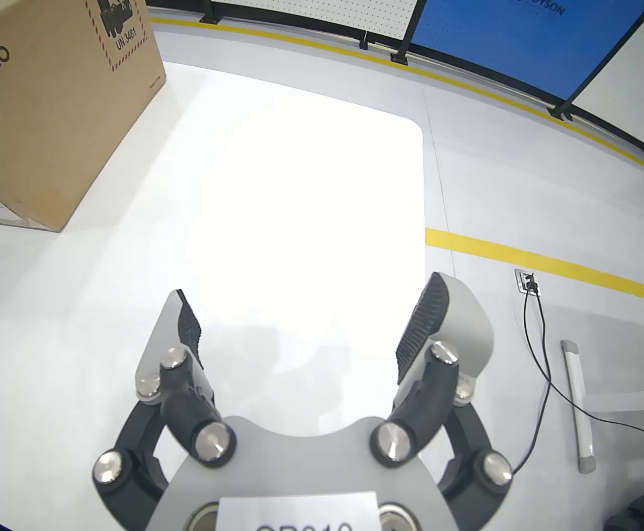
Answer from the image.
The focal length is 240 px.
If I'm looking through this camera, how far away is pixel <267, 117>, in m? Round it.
0.36 m
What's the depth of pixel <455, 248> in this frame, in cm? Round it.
107 cm
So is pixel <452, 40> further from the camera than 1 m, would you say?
yes
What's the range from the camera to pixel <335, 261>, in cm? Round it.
27 cm
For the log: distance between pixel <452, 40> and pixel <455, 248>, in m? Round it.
1.81 m
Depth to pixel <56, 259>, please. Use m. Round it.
0.23 m
